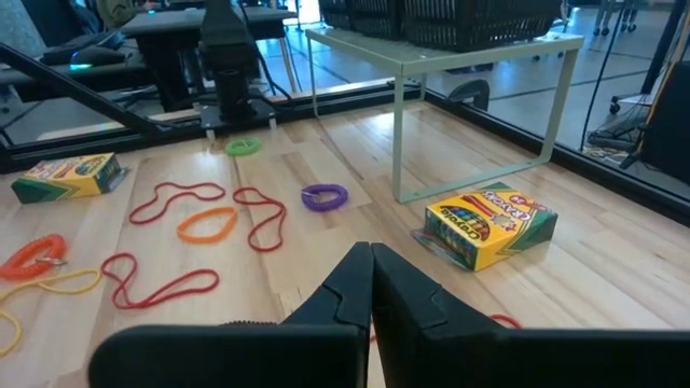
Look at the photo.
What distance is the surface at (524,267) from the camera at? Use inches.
11.8

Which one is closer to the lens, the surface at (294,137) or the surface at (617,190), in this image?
surface at (617,190)

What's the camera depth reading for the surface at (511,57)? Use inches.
14.0

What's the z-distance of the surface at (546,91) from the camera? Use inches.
133.1

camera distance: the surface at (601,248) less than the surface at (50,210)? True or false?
True

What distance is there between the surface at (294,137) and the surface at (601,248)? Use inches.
17.0

